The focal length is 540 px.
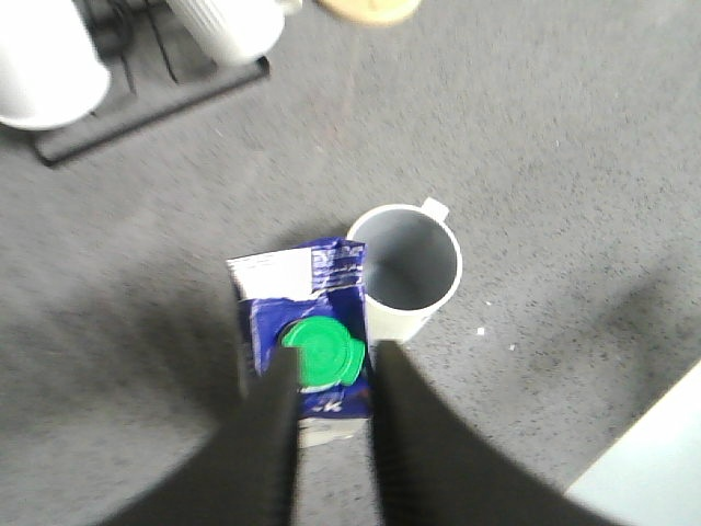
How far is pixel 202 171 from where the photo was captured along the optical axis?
491 millimetres

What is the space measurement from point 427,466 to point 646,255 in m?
0.502

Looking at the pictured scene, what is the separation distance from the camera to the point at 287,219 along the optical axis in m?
0.483

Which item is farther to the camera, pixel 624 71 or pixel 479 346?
pixel 624 71

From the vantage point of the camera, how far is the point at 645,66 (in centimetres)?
60.8

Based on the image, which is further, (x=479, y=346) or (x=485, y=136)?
(x=485, y=136)

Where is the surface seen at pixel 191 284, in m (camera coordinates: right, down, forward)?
(-0.132, 0.038, 0.445)

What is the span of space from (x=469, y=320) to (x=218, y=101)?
315 mm

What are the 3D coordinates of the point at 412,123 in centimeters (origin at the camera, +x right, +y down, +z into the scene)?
(6.2, -11.7, 54.6)

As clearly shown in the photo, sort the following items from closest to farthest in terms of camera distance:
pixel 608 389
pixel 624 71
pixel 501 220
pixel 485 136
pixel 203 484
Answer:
1. pixel 203 484
2. pixel 608 389
3. pixel 501 220
4. pixel 485 136
5. pixel 624 71

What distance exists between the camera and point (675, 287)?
0.484 meters

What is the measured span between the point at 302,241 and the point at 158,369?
0.511 feet

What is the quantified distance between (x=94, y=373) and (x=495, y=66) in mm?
489

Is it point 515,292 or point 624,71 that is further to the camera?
point 624,71

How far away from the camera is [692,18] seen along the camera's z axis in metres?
0.651

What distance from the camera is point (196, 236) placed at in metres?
0.464

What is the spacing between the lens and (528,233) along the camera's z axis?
49.9cm

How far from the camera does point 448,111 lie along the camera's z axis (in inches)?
21.94

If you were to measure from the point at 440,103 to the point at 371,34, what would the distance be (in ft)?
0.376

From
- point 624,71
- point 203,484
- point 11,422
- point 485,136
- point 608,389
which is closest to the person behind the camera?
point 203,484

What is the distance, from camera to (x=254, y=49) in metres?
0.468

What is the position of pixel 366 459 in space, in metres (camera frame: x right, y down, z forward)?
(0.011, 0.164, 0.402)

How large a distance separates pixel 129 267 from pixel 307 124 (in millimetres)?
213
